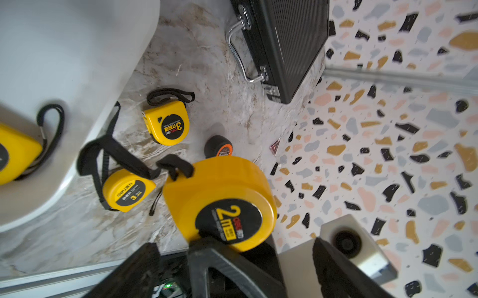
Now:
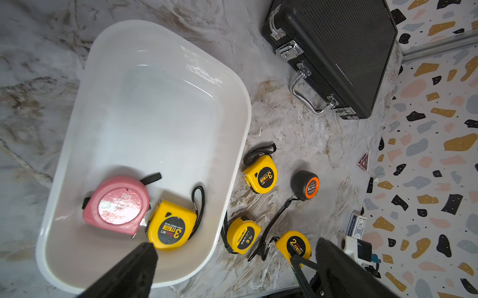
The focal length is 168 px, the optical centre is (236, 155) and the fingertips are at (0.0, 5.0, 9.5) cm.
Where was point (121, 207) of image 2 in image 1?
out of view
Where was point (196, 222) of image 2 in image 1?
[40, 156]
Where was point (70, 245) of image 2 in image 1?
out of view
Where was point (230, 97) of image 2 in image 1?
out of view
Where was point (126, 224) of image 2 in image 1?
out of view
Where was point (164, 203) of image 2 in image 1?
out of view
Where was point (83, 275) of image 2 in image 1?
out of view
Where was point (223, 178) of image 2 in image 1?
[98, 101]
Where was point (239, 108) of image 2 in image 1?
[146, 8]
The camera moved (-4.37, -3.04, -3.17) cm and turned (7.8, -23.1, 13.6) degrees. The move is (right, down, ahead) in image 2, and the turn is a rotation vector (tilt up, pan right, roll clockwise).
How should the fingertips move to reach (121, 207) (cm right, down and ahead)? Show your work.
Same point in image 1: out of view, so can't triangulate
Depth ≈ 19.4 cm
Right of the camera ≈ -13.2 cm
Down from the camera ≈ 5.7 cm
Offset = (right, down, depth) − fingertips = (-13.2, 5.7, 19.4) − (0.0, 5.0, 9.5) = (-13.2, 0.7, 9.9) cm
Is that point where the fingertips would close? no
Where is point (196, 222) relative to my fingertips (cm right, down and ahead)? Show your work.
Same point in image 1: (40, 156)
Lens distortion: small
Corrected for the turn = (40, 156) rotated by (-7.8, 23.1, -13.6) degrees = (156, 203)
Disparity in x = 156 − 196 = -40 px
Pixels from centre = 156 − 236 = -80 px
Depth = (focal length × move right − pixels from centre × move ahead) / disparity = (168 × (-4.37) − (-80) × (-3.17)) / (-40) = (-734.16 − 253.6) / (-40) = -987.76 / (-40) = 24.7 cm
Right of the camera ≈ -5.9 cm
Down from the camera ≈ 9.3 cm
Offset = (right, down, depth) − fingertips = (-5.9, 9.3, 24.7) − (0.0, 5.0, 9.5) = (-5.9, 4.3, 15.2) cm
Is that point where the fingertips would close? no
